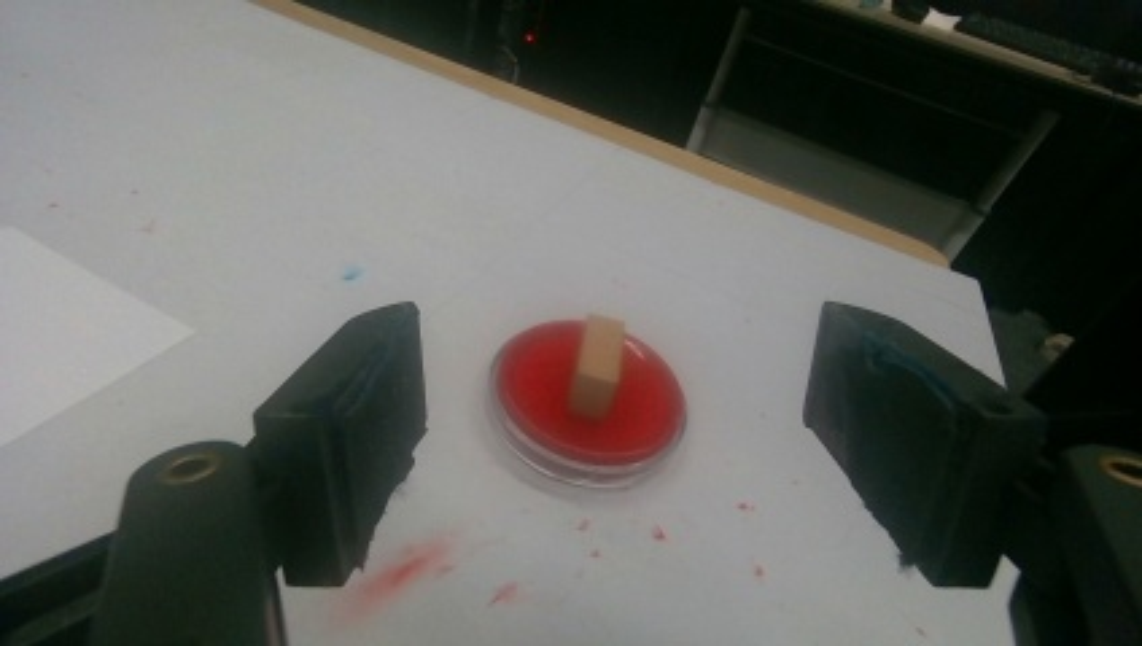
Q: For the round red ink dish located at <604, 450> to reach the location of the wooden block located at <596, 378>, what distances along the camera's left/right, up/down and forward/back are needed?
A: 0.3 cm left / 2.6 cm up / 0.6 cm back
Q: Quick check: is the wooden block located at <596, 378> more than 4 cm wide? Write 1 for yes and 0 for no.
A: 0
